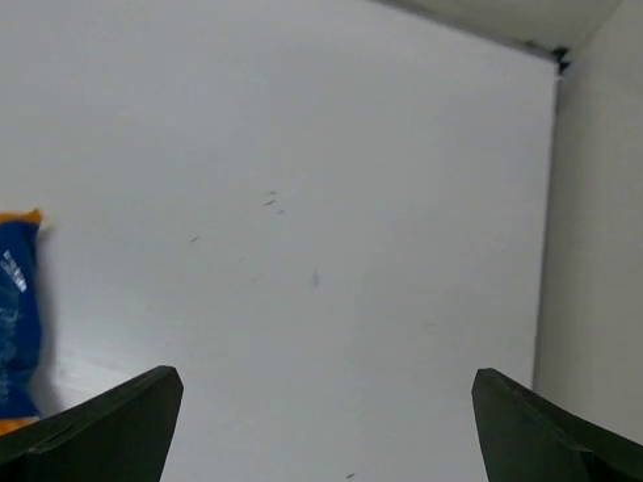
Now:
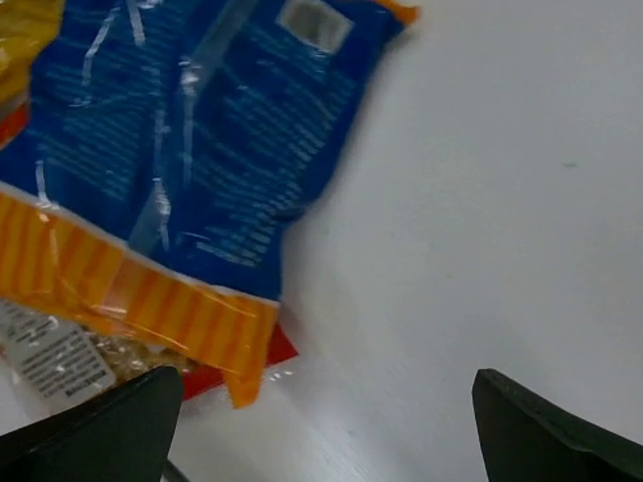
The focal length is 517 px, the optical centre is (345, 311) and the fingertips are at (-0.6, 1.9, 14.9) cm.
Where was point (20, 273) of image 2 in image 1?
out of view
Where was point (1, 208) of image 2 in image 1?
out of view
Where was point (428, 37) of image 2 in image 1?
[59, 224]
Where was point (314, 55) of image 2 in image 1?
out of view
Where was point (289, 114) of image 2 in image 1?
out of view
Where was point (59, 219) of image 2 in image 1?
out of view
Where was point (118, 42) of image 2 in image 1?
out of view
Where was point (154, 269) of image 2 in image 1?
out of view
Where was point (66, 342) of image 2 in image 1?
out of view
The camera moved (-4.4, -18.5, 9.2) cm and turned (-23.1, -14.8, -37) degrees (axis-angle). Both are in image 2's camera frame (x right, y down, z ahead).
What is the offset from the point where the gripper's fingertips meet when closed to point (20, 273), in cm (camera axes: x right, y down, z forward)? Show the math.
Same point in image 1: out of view, so can't triangulate
Depth ≈ 25.4 cm
Right of the camera ≈ -16.2 cm
Down from the camera ≈ -1.9 cm
Offset = (right, down, depth) − fingertips = (-16.2, -1.9, 25.4) − (-0.6, 1.9, 14.9) = (-15.6, -3.8, 10.5) cm
Between the fingers? no
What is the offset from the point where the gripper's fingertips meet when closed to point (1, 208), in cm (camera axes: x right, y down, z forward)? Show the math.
Same point in image 1: out of view, so can't triangulate
Depth ≈ 25.6 cm
Right of the camera ≈ -17.2 cm
Down from the camera ≈ -5.2 cm
Offset = (right, down, depth) − fingertips = (-17.2, -5.2, 25.6) − (-0.6, 1.9, 14.9) = (-16.6, -7.1, 10.7) cm
Between the fingers? no
